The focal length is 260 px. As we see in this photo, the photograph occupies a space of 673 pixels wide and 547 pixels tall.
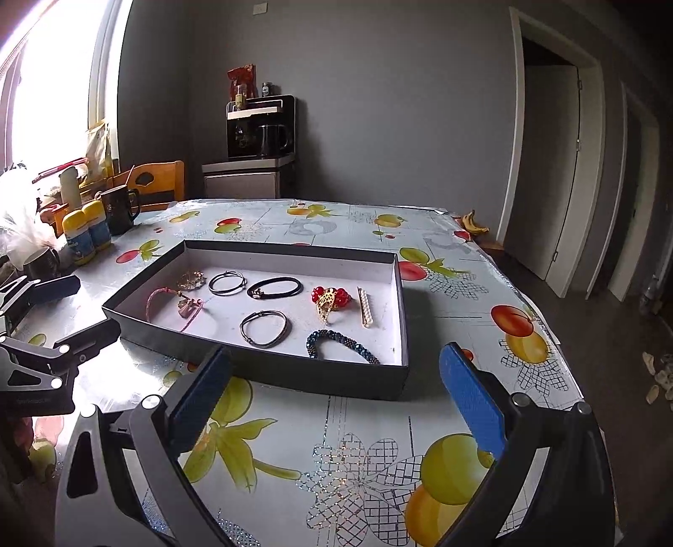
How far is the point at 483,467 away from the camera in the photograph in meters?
0.116

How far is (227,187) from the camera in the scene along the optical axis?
1098 mm

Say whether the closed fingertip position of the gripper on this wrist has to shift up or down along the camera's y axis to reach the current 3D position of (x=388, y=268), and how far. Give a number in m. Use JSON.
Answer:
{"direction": "up", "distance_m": 0.046}

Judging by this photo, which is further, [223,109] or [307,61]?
[223,109]

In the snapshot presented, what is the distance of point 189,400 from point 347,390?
4.91 inches

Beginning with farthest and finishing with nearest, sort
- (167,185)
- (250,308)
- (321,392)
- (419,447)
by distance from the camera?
(167,185)
(250,308)
(321,392)
(419,447)

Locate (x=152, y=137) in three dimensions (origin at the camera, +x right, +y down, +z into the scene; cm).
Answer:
(-95.4, -73.2, 97.5)

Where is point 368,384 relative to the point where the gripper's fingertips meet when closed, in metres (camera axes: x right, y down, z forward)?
(0.023, 0.038, 0.037)

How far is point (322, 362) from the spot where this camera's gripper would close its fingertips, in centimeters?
3.6

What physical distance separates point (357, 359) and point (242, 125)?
4.726 ft

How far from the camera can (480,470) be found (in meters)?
0.115

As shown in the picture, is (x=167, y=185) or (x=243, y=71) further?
(x=243, y=71)

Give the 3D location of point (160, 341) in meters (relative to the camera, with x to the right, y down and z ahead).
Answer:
(-0.151, 0.058, 0.186)

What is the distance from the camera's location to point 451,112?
1.109 metres

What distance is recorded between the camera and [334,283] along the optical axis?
31.0cm

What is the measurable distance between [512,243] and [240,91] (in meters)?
2.203

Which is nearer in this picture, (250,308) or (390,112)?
(250,308)

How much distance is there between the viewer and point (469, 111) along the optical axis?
108.4 cm

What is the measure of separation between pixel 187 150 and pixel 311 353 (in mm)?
1631

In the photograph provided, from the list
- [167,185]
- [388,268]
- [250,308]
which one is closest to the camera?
[250,308]

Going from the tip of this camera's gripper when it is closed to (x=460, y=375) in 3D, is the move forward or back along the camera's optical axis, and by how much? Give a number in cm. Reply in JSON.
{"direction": "back", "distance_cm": 4.2}

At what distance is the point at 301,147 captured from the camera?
4.316ft

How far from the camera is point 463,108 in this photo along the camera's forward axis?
3.548ft

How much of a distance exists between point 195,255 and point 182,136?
54.72 inches

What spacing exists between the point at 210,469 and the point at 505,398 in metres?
0.169

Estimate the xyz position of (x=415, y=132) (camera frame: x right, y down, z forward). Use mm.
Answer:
(449, -778, 1200)

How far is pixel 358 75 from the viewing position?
42.29 inches
